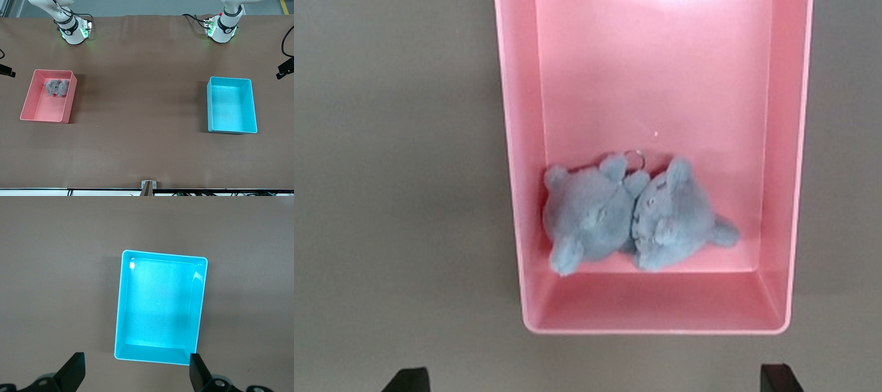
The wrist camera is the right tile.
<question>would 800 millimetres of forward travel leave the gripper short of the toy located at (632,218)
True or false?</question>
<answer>false</answer>
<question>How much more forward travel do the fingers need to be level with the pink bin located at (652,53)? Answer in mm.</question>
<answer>383 millimetres</answer>
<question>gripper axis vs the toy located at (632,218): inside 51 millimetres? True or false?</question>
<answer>true</answer>
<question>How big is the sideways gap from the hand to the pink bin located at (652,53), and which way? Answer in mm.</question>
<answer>right by 34 millimetres</answer>
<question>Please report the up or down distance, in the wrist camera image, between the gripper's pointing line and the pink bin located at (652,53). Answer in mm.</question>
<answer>up by 127 millimetres</answer>
